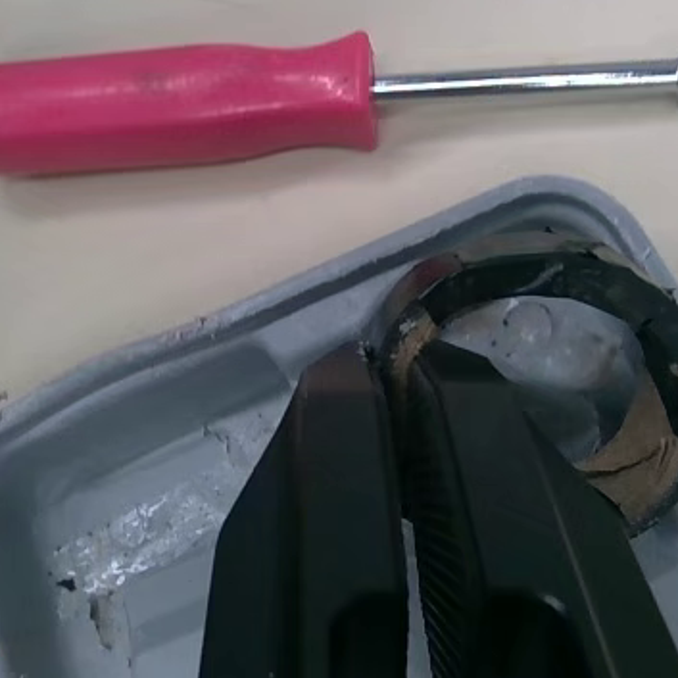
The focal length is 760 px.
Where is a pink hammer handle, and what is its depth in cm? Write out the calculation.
Location: (198, 104)
Opposite edges: (156, 50), (165, 163)
Size in the image = sqrt((165 - 156)^2 + (163 - 50)^2) = 113 px
Actual size ≈ 2.3 cm
Distance = focal length * actual size / size in the image = 760 * 2.3 / 113 = 15.5 cm
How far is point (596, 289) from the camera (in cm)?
9.9
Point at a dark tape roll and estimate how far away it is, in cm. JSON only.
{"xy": [646, 465], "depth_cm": 9.9}
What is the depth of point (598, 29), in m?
0.155
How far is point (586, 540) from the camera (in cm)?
6.4
